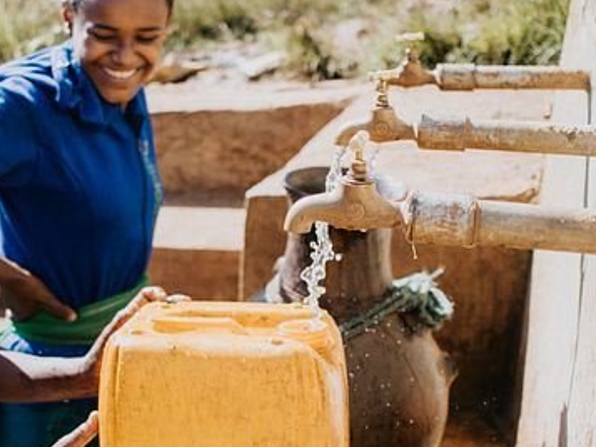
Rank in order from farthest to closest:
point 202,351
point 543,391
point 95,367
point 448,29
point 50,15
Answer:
point 50,15
point 448,29
point 543,391
point 95,367
point 202,351

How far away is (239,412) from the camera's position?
55.3 inches

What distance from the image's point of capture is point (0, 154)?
249cm

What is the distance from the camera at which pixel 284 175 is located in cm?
317

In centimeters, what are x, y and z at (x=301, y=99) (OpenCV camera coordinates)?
(2, -59, 581)

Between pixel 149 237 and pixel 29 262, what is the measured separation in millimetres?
286

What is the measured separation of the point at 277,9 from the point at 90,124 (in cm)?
671

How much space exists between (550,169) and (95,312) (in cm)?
165

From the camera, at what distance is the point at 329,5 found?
8975 millimetres

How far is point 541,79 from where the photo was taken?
9.30ft

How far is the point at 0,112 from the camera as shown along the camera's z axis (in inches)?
99.3

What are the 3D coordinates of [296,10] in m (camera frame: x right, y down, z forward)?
(-0.01, -1.58, 9.04)

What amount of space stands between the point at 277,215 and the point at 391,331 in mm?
1077

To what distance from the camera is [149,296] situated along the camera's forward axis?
194 centimetres

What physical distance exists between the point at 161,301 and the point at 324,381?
1.52 ft

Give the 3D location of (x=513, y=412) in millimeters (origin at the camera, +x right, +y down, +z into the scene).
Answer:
(663, 584, 3853)

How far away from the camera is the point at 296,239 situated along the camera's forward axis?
294 cm

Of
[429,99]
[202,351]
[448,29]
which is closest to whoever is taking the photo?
[202,351]

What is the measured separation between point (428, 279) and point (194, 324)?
169 cm

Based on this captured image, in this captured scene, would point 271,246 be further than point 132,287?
Yes

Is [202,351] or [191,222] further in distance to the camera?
[191,222]

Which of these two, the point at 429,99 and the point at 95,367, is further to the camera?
the point at 429,99

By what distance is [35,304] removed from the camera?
2.62 metres
